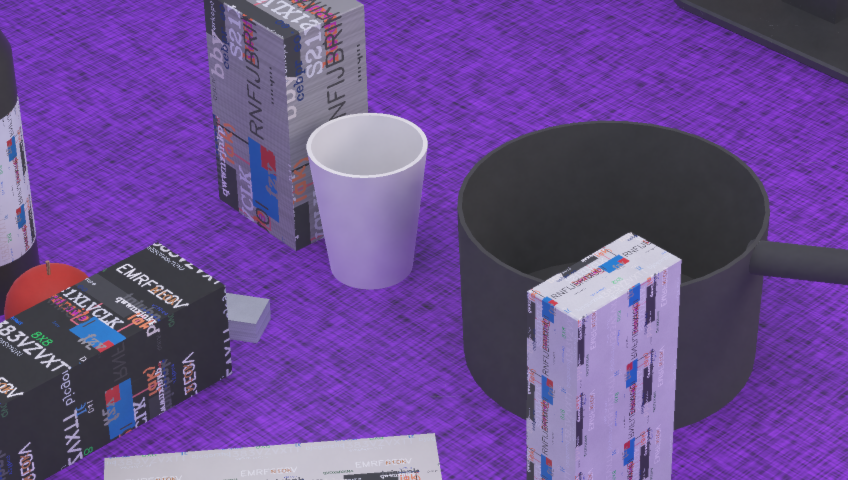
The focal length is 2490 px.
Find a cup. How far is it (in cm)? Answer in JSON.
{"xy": [369, 204], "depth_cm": 166.8}
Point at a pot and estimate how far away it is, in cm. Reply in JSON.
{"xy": [600, 200], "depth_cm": 170.9}
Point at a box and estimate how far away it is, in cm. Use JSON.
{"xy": [280, 101], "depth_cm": 169.4}
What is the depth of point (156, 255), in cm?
163.0
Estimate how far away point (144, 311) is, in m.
1.579
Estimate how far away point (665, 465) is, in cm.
149.6
